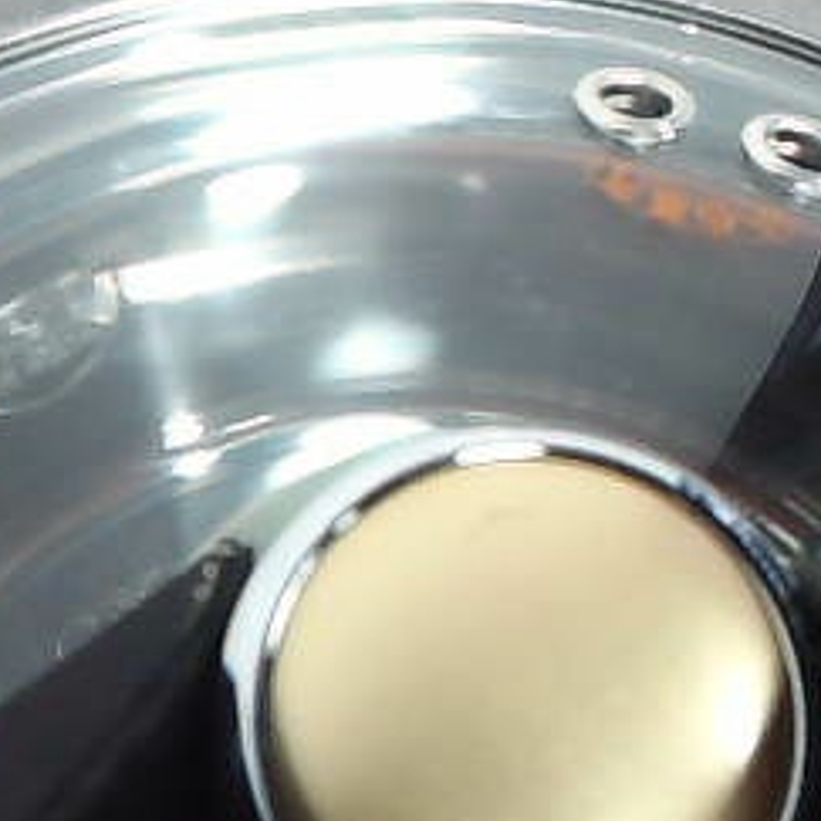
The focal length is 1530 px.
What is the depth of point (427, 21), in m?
0.206
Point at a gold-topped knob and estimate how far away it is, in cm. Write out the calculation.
Position in the image: (532, 674)
Edges: (271, 721), (788, 721)
Size in pixels = 788 - 271 = 517 px
Actual size ≈ 3.4 cm
Distance = focal length × actual size / size in pixels = 1530 × 3.4 / 517 = 10.1 cm
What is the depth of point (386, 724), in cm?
9.9
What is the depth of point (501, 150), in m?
0.202
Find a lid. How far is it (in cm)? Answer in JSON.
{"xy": [336, 312], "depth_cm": 20.5}
